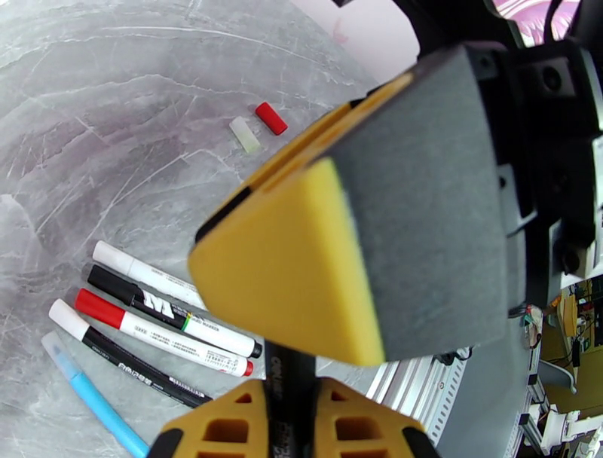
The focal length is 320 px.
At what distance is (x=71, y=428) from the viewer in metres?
0.149

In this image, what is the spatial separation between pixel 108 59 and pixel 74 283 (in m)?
0.230

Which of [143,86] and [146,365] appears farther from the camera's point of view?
[143,86]

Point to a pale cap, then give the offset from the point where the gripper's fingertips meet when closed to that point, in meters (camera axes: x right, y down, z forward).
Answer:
(243,134), offset (-0.052, -0.150, 0.209)

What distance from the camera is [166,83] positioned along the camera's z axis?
0.903 ft

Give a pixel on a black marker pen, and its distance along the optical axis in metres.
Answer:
(289, 365), 0.074 metres

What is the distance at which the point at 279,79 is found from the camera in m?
0.362

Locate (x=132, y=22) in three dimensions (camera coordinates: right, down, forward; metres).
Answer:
(-0.195, -0.259, 0.268)

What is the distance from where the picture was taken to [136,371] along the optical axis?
0.183 m

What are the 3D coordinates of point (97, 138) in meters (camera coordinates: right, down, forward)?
(-0.172, -0.086, 0.223)

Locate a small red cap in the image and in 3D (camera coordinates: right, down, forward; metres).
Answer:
(270, 118), at (-0.025, -0.126, 0.320)

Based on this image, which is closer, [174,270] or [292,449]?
[292,449]

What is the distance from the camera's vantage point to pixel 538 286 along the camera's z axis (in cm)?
6.2

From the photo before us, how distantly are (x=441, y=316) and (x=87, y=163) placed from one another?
269mm

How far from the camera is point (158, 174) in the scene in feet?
0.814

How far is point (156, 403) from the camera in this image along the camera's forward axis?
0.634ft

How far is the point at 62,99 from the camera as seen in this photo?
0.685 ft

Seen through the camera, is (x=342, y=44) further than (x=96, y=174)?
Yes

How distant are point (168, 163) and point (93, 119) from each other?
0.288 ft

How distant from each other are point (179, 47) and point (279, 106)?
0.142 m
